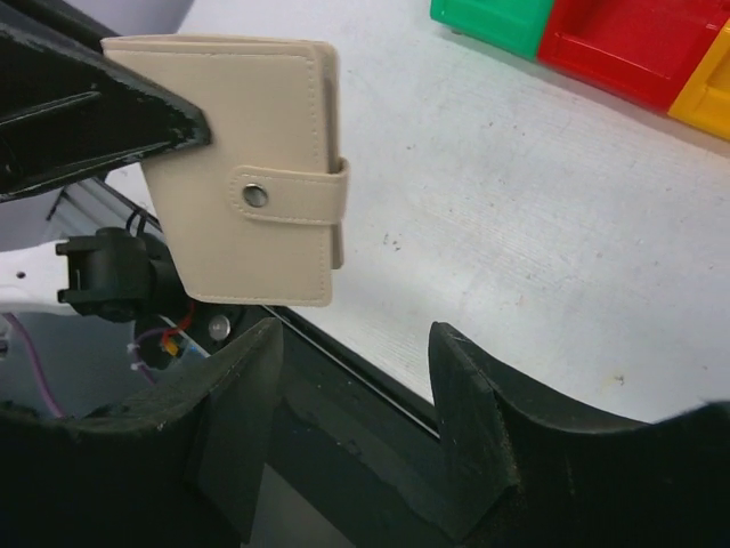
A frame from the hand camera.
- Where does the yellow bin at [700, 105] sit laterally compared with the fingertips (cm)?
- Right by 26.3 centimetres.
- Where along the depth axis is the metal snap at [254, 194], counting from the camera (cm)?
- 16.9 centimetres.
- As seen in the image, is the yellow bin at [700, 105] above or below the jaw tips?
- Above.
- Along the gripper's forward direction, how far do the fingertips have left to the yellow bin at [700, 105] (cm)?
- 23.6 centimetres.
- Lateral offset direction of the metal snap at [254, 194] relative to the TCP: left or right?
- Left.
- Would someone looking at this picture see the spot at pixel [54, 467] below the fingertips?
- Yes.
